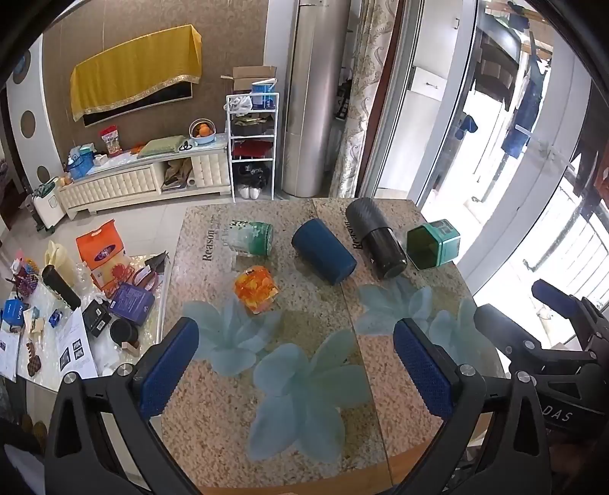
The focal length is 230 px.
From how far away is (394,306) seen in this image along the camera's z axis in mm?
433

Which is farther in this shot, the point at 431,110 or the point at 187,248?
the point at 431,110

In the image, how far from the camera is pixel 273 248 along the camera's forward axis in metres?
0.507

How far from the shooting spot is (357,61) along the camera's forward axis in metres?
1.094

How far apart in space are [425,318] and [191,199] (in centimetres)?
194.6

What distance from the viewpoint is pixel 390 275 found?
0.456 m

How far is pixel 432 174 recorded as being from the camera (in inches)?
44.33

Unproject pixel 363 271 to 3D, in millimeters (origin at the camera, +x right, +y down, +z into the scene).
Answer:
(136, 39, 487)

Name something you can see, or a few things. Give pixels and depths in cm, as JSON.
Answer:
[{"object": "table", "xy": [213, 419], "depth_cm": 27.0}]

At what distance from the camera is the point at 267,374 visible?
331 millimetres

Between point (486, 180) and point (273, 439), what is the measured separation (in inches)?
123.85

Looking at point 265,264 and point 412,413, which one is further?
point 265,264

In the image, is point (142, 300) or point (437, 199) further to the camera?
point (437, 199)

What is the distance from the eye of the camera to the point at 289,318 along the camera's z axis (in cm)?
40.1

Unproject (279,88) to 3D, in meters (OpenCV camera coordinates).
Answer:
(-0.149, -1.243, 1.442)

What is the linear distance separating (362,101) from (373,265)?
1.319 metres

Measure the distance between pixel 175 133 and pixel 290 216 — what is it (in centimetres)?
178.9

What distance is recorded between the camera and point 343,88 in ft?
4.881
